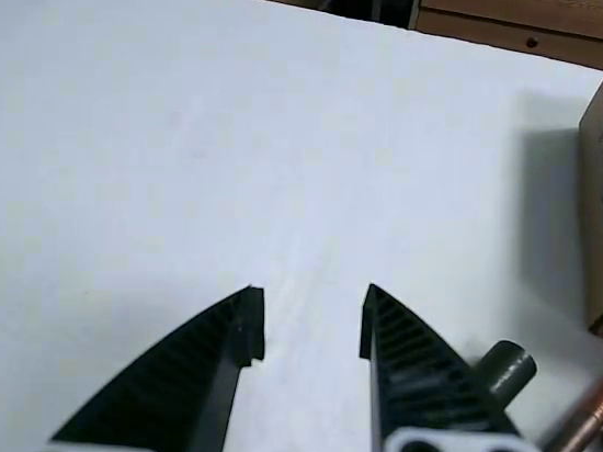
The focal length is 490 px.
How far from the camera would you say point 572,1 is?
39.87 inches

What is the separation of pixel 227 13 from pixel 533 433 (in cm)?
36.0

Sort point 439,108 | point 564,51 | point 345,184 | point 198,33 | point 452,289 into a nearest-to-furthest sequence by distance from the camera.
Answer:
point 452,289
point 345,184
point 439,108
point 198,33
point 564,51

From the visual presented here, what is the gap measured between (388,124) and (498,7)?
927mm

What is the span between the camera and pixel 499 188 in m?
0.28

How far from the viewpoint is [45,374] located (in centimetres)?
19.8

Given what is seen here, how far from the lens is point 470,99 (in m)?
0.34

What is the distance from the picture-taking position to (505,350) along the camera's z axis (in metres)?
0.20

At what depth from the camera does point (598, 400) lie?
195 millimetres

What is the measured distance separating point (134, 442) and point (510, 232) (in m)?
0.23

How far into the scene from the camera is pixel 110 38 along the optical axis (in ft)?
1.21

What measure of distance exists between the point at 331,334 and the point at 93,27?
31.2cm

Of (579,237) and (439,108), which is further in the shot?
(439,108)

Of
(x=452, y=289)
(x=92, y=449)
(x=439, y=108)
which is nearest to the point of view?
(x=92, y=449)

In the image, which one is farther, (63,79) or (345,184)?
(63,79)

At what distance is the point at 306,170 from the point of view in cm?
28.3

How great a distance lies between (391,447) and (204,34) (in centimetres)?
36.4

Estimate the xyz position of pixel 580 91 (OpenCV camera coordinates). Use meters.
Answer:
(0.192, -0.092, 0.345)

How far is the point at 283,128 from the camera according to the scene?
307mm

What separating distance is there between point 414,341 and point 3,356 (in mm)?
176

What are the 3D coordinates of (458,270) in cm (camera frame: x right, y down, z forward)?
(7.6, 2.1, 24.2)

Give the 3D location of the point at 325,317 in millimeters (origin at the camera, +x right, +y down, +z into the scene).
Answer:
(10, 41, 221)

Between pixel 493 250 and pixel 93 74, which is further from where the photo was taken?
pixel 93 74
